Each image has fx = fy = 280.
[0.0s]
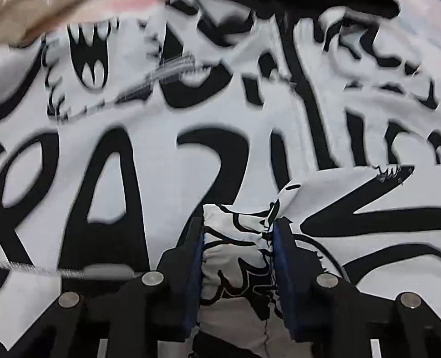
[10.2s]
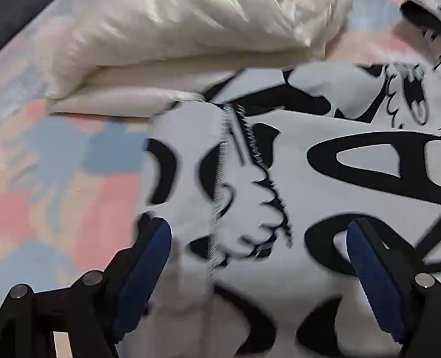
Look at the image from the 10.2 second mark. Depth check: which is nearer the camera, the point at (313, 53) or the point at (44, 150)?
point at (313, 53)

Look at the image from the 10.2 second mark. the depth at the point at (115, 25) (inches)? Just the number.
7.0

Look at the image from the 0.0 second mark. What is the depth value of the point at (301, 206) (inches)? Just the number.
5.6

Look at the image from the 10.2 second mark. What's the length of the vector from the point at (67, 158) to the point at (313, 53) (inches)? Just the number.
8.8

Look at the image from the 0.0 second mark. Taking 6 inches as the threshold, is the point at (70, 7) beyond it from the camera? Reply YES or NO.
YES.

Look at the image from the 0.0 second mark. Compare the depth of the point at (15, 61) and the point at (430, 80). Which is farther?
point at (430, 80)

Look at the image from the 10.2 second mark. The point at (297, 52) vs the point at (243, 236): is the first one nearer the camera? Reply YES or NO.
NO.

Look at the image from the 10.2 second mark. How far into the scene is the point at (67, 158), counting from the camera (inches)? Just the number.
8.7

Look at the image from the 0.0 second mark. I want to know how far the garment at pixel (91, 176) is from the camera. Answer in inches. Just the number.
5.5

